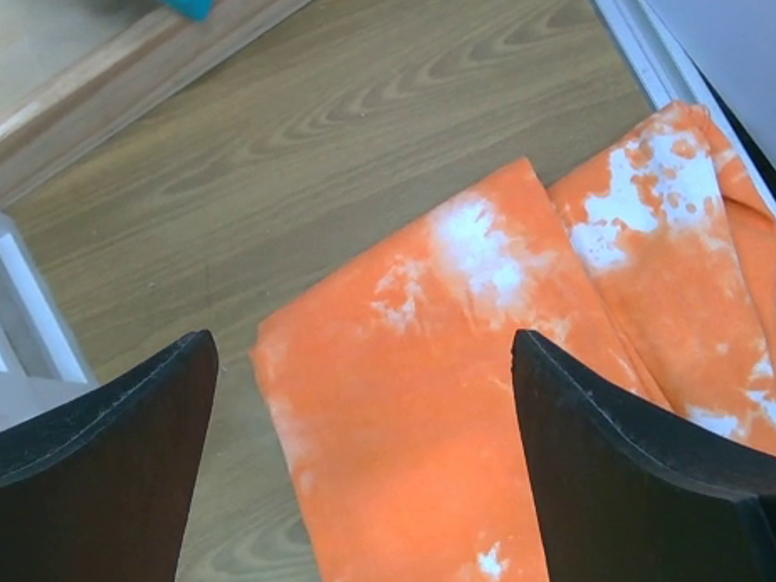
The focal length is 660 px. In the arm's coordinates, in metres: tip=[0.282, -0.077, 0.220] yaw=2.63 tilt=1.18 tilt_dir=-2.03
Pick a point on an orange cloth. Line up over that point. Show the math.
Orange cloth: at (669, 280)
Going straight down, the gripper lands at: (422, 409)
Offset right in the picture ~ 0.117 m
Offset up in the picture ~ 0.054 m
Picture right, in the arm's axes = (cos(yaw), sin(yaw)) = (cos(2.63), sin(2.63)) = (-0.872, 0.490)
Picture up, in the arm's axes = (-sin(yaw), cos(yaw)) = (-0.490, -0.872)
Move = offset right * picture right + offset up * picture up = 0.117 * (-0.872, 0.490) + 0.054 * (-0.490, -0.872) = (-0.128, 0.010) m
Goal = tip + move = (0.282, -0.077) + (-0.128, 0.010) = (0.154, -0.067) m
Length of the move = sqrt((-0.128)**2 + 0.010**2) = 0.128 m
Lined up before moving (within 0.02 m)? 0.128 >= 0.02, so no
